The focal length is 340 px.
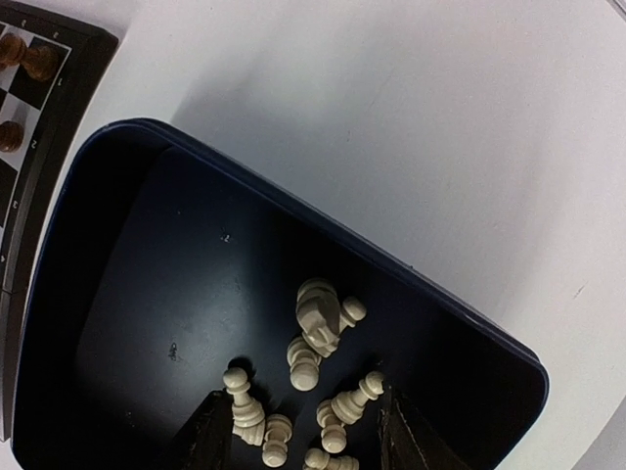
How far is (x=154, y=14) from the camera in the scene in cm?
12.7

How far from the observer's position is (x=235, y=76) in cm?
13.3

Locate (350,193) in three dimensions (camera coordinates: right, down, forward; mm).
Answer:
(19, -18, 141)

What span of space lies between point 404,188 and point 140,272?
125mm

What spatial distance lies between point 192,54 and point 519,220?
0.175 metres

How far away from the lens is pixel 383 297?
146 mm

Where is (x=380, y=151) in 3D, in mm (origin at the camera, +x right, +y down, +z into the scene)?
(32, -36, 139)

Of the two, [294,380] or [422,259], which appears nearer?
[294,380]

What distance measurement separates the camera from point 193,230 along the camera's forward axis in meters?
0.140

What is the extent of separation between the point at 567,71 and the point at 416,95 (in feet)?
0.339

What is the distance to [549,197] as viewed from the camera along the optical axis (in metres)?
0.144

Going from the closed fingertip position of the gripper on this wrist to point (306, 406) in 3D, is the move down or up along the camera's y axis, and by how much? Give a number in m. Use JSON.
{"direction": "down", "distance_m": 0.033}

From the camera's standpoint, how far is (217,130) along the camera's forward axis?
0.136 meters

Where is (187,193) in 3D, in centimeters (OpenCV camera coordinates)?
(-5.1, -1.8, 13.8)

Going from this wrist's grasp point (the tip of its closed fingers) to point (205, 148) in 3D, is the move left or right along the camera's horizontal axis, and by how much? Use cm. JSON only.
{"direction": "left", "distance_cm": 2.5}

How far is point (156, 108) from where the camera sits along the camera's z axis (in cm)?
13.4

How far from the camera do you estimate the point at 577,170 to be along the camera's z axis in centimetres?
14.2

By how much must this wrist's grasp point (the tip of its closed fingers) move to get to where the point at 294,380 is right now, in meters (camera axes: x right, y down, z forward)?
(-0.004, 0.004, 0.030)

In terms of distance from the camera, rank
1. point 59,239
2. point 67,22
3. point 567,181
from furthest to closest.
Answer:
1. point 567,181
2. point 67,22
3. point 59,239

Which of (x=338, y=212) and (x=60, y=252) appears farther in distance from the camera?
(x=338, y=212)

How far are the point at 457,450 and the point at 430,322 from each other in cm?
6.2

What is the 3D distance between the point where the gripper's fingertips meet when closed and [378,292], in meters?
0.067

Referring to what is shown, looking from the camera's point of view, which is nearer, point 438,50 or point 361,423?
point 438,50

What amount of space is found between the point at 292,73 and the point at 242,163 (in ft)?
0.146

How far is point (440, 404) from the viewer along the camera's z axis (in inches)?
5.64

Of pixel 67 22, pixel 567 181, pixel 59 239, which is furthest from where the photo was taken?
pixel 567 181

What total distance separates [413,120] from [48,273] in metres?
0.156
